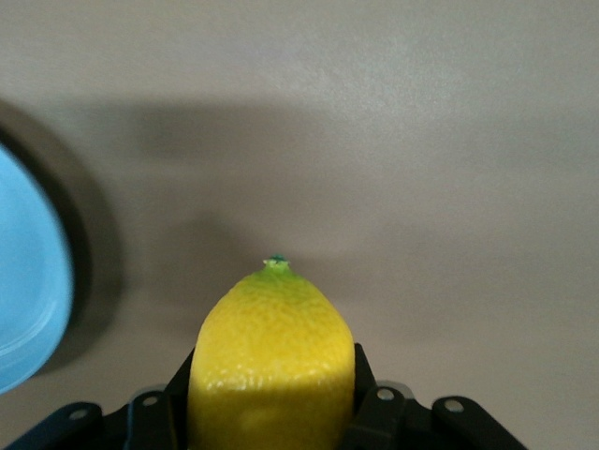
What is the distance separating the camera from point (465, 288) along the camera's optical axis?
0.241 metres

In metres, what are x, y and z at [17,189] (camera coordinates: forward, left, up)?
(0.201, 0.159, 0.021)

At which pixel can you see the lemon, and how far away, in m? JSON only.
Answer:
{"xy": [271, 369], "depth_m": 0.104}

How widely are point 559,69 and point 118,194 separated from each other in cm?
26.4

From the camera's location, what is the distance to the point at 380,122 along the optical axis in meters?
0.208

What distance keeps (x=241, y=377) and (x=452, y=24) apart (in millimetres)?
202

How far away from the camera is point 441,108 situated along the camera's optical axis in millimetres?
206

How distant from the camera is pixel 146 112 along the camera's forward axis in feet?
0.666

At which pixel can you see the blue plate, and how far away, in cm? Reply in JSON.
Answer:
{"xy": [27, 291], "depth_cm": 22.2}

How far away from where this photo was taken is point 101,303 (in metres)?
0.237

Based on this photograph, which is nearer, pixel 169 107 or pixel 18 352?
pixel 169 107

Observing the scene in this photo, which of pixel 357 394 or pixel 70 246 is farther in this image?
pixel 70 246

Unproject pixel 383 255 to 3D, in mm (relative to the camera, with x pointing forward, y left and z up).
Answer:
(232, -52, -18)

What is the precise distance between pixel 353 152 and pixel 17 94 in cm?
19.0

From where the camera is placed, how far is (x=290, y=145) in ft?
0.690

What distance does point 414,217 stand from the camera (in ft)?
0.738

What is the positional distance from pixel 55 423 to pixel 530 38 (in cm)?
26.8

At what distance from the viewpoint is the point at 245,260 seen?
230 millimetres
